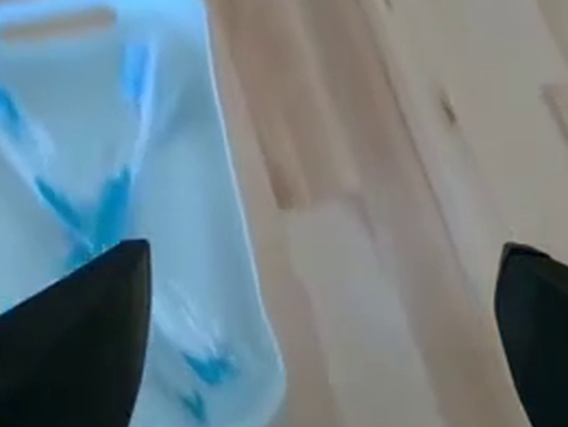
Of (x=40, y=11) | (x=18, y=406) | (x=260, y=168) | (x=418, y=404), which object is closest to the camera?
(x=18, y=406)

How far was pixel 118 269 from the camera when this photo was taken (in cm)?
9.3

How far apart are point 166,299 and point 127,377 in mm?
231

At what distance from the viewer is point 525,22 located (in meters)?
0.394

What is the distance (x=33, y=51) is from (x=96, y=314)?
27.2cm

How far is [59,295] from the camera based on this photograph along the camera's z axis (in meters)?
0.084

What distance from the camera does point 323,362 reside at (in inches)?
13.37

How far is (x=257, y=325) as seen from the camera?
1.056 ft

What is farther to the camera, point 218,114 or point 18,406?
point 218,114

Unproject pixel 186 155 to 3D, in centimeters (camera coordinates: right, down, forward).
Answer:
(-5.0, -3.0, 35.5)

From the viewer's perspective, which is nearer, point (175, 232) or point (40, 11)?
point (40, 11)

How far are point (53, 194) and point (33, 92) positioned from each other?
55mm

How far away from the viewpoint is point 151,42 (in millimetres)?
319

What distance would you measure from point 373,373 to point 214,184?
0.390ft

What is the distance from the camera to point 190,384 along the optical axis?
303 millimetres

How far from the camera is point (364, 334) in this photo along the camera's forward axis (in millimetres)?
344

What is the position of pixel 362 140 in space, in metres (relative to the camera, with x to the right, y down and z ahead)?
(0.041, -0.039, 0.371)

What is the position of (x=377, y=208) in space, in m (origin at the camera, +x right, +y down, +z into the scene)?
(0.047, -0.003, 0.361)

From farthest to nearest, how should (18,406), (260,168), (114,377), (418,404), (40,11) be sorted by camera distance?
1. (260,168)
2. (418,404)
3. (40,11)
4. (114,377)
5. (18,406)

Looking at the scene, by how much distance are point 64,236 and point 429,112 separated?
7.86 inches

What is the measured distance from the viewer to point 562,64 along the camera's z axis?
387 millimetres

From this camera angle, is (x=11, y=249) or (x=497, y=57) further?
(x=497, y=57)
